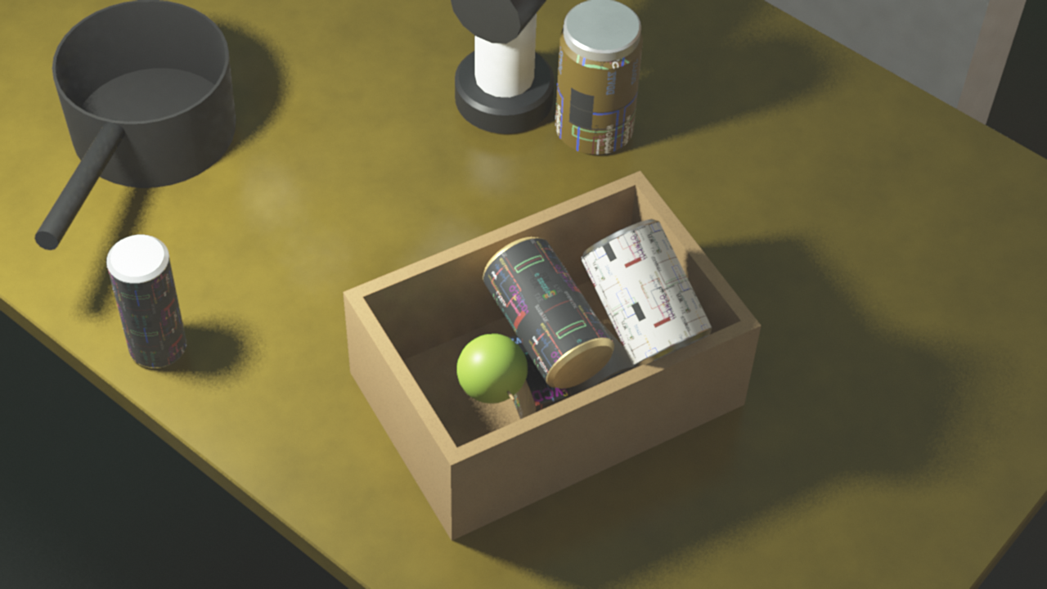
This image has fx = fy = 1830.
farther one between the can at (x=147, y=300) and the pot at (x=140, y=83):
pot
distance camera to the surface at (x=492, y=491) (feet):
5.1
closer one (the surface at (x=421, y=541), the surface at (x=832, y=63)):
surface at (x=421, y=541)
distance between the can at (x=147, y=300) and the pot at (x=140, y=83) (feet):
1.2
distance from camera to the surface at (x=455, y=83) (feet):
6.1
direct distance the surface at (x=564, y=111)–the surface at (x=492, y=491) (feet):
1.5
